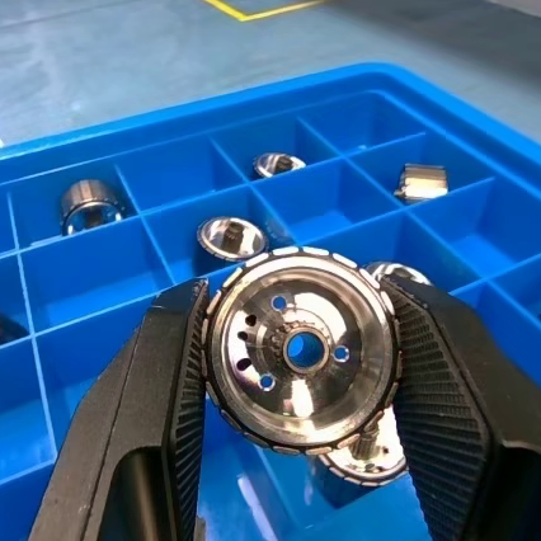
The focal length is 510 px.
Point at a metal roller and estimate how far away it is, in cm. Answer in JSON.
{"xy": [300, 338], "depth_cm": 8.8}
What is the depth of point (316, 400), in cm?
8.6
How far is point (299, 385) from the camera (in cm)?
8.6
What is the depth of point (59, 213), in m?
0.25
